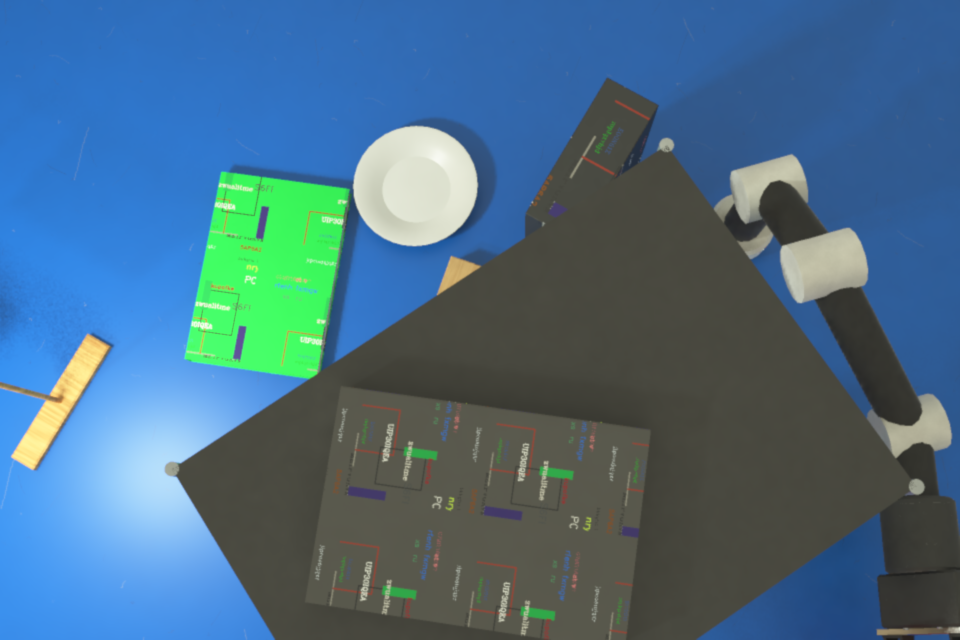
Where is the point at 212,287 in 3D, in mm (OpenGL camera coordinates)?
(-303, 37, -1293)

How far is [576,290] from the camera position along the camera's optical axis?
0.765 metres

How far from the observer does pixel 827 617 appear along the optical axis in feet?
4.023

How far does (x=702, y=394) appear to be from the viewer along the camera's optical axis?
75.0 centimetres

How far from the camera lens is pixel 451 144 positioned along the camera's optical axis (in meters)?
1.316

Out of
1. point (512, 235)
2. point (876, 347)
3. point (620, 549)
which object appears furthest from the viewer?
point (512, 235)

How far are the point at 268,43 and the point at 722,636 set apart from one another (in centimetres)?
85.6

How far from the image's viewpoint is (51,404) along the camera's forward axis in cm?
128.3

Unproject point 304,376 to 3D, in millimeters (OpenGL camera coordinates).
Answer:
(-199, -64, -1290)

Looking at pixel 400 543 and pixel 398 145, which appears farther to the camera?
pixel 398 145

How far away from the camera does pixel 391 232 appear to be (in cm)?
130.2

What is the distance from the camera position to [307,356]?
1.275 m

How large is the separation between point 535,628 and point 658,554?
94 mm

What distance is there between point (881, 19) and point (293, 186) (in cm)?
71.7

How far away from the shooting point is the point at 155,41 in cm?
136.9

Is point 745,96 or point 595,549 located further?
point 745,96

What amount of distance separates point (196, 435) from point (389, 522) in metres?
0.621
